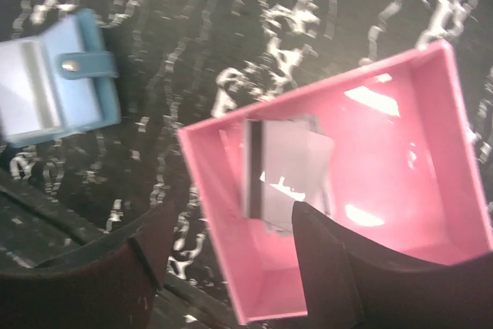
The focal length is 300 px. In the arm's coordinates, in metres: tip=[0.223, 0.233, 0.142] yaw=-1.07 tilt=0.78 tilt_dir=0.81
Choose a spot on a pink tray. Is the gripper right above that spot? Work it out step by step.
Pink tray: at (441, 104)
Going straight down, the gripper lands at: (263, 172)
Offset right in the picture ≈ 0.119 m
Offset up in the picture ≈ 0.052 m
Picture right, in the arm's axes = (cos(yaw), sin(yaw)) = (cos(-1.07), sin(-1.07)) = (0.480, -0.877)
Picture up, in the arm's axes = (-sin(yaw), cos(yaw)) = (0.877, 0.480)
Move = offset right × picture right + offset up × picture up = 0.119 × (0.480, -0.877) + 0.052 × (0.877, 0.480) = (0.103, -0.079) m
Goal = tip + move = (0.223, 0.233) + (0.103, -0.079) = (0.326, 0.154) m
Length of the move = √(0.103² + (-0.079)²) = 0.130 m
Lined up (within 0.02 m)? 0.130 ≥ 0.02, so no
